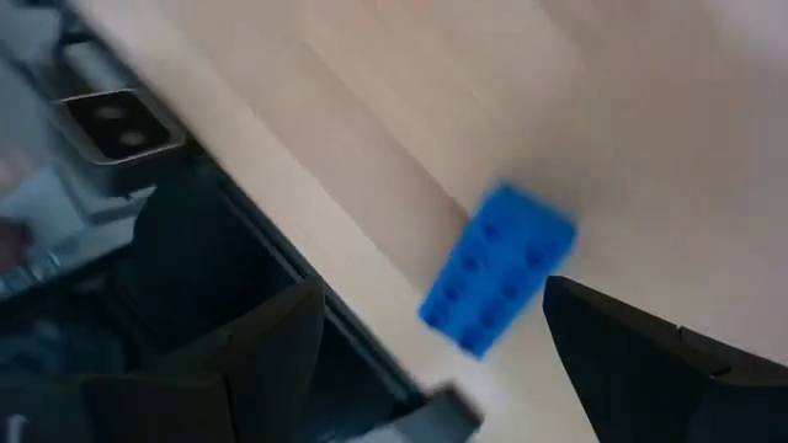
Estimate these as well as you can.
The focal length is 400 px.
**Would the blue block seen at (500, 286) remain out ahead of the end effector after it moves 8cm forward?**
Nope.

